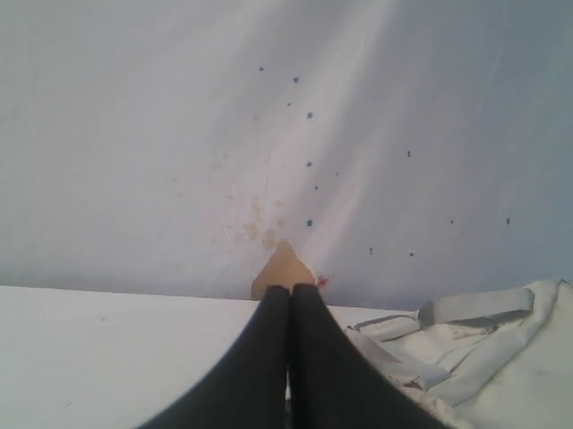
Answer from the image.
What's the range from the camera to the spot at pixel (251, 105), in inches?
Looks like 28.7 inches.

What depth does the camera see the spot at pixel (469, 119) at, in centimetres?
Roughly 73.6 centimetres.

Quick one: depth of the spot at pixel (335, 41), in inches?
Approximately 27.8 inches.

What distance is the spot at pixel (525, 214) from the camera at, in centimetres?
Close to 78.1 centimetres.

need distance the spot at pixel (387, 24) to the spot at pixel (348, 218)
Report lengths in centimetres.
My estimate is 32.3 centimetres.

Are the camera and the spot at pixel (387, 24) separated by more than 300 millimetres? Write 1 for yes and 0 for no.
1

